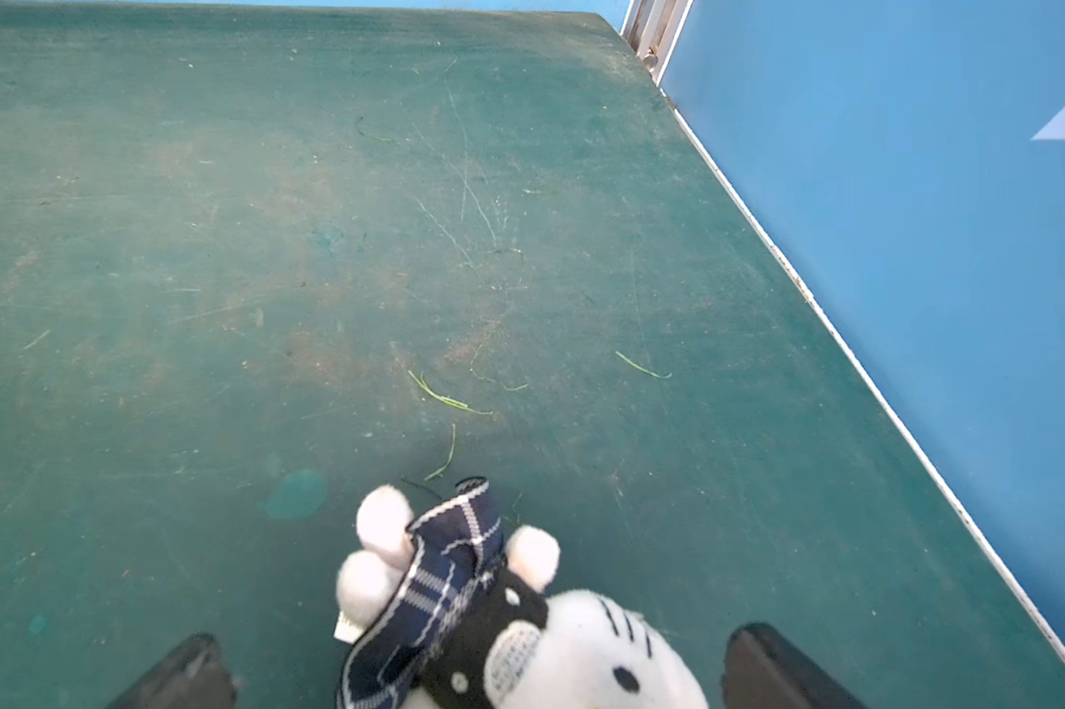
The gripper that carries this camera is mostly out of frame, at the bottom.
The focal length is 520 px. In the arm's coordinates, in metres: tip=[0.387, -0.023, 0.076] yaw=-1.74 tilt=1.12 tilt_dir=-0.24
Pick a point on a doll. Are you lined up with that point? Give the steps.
Doll: at (524, 690)
Going straight down, the gripper lands at: (469, 696)
Error right in the picture ≈ 0.012 m
Error up in the picture ≈ 0.001 m
Picture right, in the arm's axes = (cos(yaw), sin(yaw)) = (cos(-1.74), sin(-1.74)) = (-0.168, -0.986)
Picture up, in the arm's axes = (-sin(yaw), cos(yaw)) = (0.986, -0.168)
Move = error right × picture right + error up × picture up = 0.012 × (-0.168, -0.986) + 0.001 × (0.986, -0.168) = (-0.001, -0.012) m
Goal = tip + move = (0.387, -0.023) + (-0.001, -0.012) = (0.386, -0.035) m
Distance to move = √((-0.001)² + (-0.012)²) = 0.012 m
Lined up (within 0.02 m)? 0.012 < 0.02, so yes
